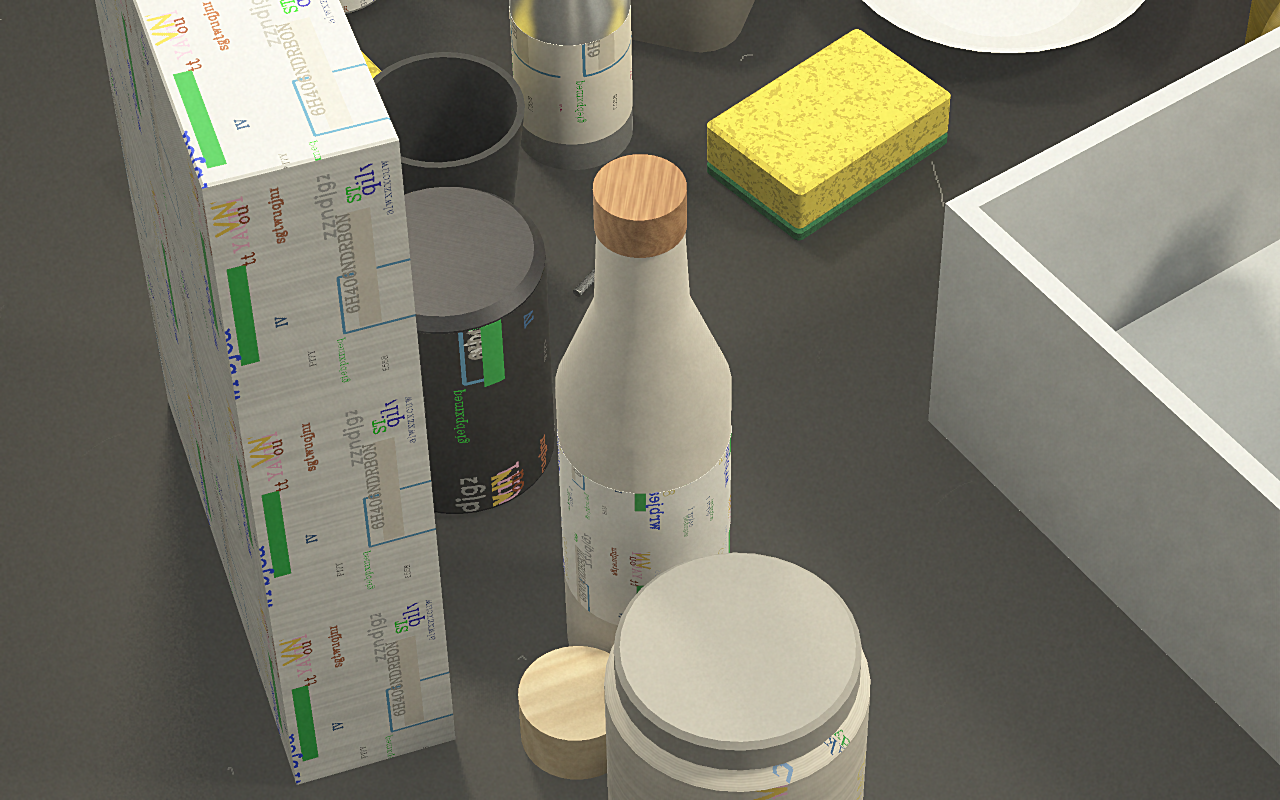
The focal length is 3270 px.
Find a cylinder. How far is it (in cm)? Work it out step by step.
Pixel: (565, 712)
Edge pixels: (561, 777), (564, 647)
Apparent size = √((564 − 561)² + (777 − 647)²) = 130 px
True size ≈ 4.7 cm
Distance = focal length × true size / apparent size = 3270 × 4.7 / 130 = 118.2 cm
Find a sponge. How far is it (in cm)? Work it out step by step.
Pixel: (827, 134)
Edge pixels: (736, 193), (918, 72)
Apparent size = √((918 − 736)² + (193 − 72)²) = 219 px
True size ≈ 9.3 cm
Distance = focal length × true size / apparent size = 3270 × 9.3 / 219 = 138.9 cm
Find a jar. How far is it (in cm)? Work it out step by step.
Pixel: (736, 687)
Edge pixels: (605, 676), (869, 676)
Apparent size = 869 − 605 = 264 px
True size ≈ 8.8 cm
Distance = focal length × true size / apparent size = 3270 × 8.8 / 264 = 109.0 cm
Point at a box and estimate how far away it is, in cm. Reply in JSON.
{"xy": [292, 355], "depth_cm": 101.0}
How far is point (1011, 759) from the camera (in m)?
1.17
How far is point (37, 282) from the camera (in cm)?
133.8
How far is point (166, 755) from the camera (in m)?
1.18
